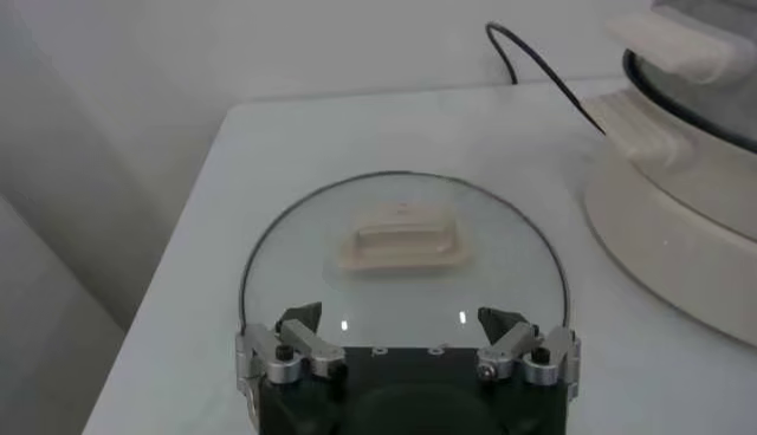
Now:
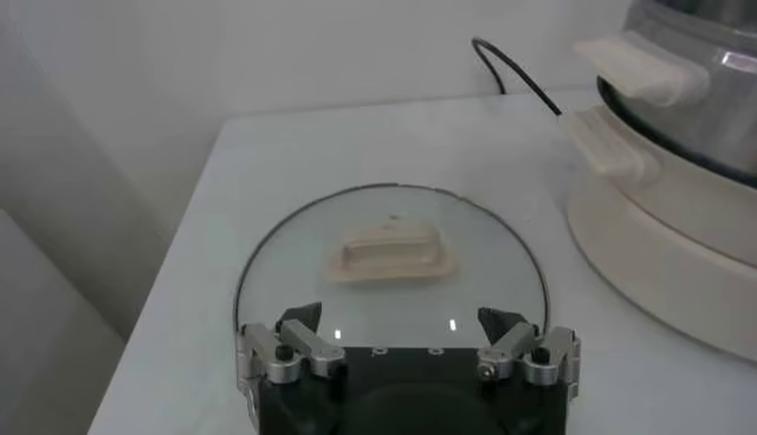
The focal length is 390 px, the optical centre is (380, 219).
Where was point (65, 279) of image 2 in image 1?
[65, 268]
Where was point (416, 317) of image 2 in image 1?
[430, 307]
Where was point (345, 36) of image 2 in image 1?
[355, 20]
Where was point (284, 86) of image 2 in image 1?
[291, 72]
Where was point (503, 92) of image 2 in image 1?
[515, 82]
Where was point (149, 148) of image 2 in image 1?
[152, 134]
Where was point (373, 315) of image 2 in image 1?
[384, 304]
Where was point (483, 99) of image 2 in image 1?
[495, 89]
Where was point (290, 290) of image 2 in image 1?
[298, 278]
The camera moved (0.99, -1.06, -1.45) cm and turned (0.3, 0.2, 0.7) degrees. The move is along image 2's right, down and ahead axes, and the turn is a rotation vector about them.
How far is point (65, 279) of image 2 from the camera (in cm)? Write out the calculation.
Match in image 1: (65, 268)
Lens distortion: small
Corrected for the turn = (65, 268) rotated by (-0.3, -0.2, -0.7) degrees = (63, 274)
Disparity in y = 274 − 279 = -5 px, too small to triangulate
Depth ≈ 61.3 cm
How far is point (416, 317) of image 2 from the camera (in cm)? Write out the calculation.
Match in image 1: (430, 307)
Lens distortion: small
Corrected for the turn = (430, 307) rotated by (-0.3, -0.2, -0.7) degrees = (430, 308)
Disparity in x = 430 − 416 = 14 px
Pixels from centre = 430 − 380 = 50 px
Depth = (focal length × move right − pixels from centre × move ahead) / disparity = (390 × 0.99 − 50 × (-1.45)) / 14 = (386.1 − (-72.5)) / 14 = 458.6 / 14 = 32.8 cm
